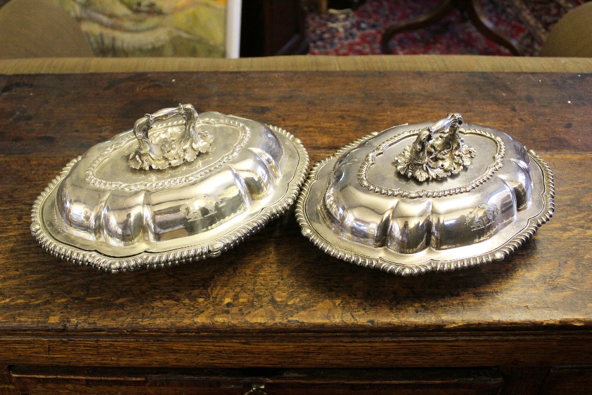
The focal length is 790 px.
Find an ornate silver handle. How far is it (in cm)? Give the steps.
Pixel: (169, 142)
Opposite edges: (129, 156), (207, 131)
Apparent size = √((207 − 129)² + (156 − 131)²) = 82 px
Actual size ≈ 8.5 cm
Distance = focal length × actual size ÷ apparent size = 790 × 8.5 ÷ 82 = 81.9 cm
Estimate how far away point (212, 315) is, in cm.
78.1
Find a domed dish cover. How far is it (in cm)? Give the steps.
Pixel: (170, 192)
Opposite edges: (31, 227), (305, 154)
Apparent size = √((305 − 31)² + (227 − 154)²) = 284 px
Actual size ≈ 29.0 cm
Distance = focal length × actual size ÷ apparent size = 790 × 29.0 ÷ 284 = 80.7 cm
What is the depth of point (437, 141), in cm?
81.3
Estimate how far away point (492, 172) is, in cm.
80.0
